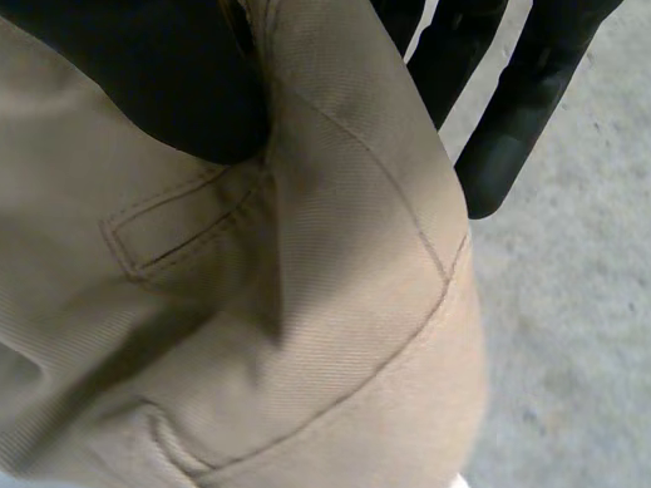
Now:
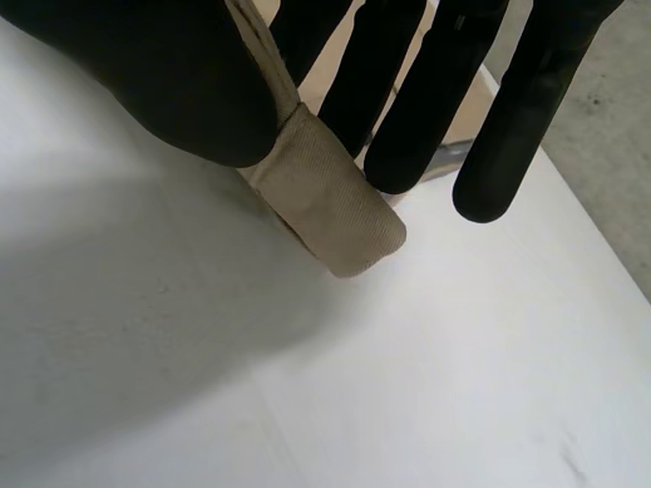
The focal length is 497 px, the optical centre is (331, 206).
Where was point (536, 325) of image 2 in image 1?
out of view
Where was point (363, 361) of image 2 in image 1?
out of view
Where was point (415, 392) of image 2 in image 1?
out of view
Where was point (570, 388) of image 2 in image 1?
out of view
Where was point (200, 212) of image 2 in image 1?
out of view
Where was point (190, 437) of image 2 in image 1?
out of view
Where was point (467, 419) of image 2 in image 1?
out of view
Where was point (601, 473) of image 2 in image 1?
out of view
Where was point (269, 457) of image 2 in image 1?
out of view
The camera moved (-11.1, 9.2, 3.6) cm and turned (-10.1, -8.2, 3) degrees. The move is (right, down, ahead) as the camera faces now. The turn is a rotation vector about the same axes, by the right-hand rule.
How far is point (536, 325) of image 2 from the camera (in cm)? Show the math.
Same point in image 1: out of view, so can't triangulate
Depth by eye ≈ 31.3 cm
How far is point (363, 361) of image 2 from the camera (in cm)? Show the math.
Same point in image 1: out of view, so can't triangulate
Depth by eye ≈ 19.6 cm
